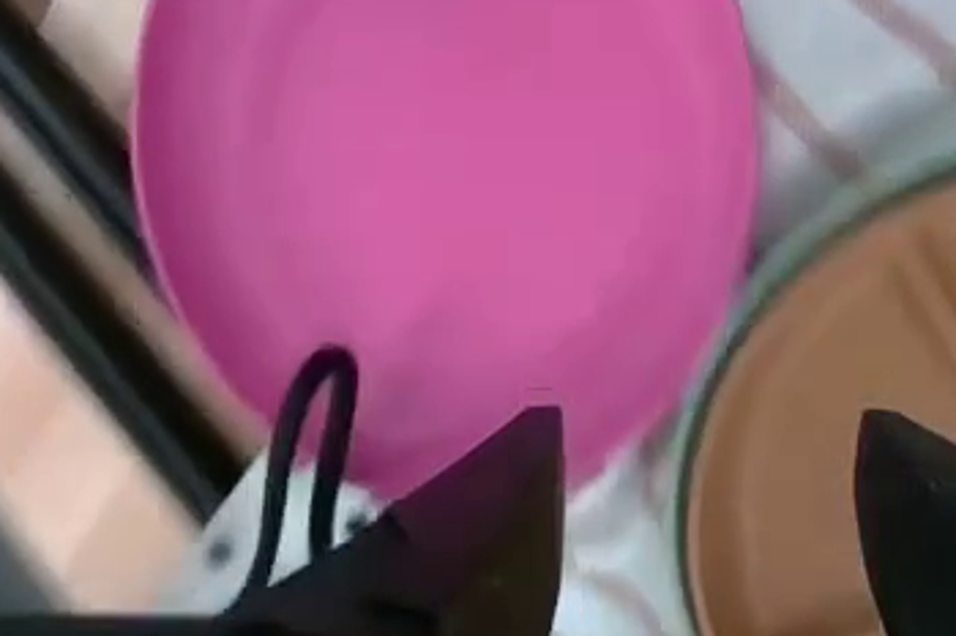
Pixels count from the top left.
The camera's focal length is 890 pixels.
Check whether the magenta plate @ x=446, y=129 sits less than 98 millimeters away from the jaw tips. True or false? False.
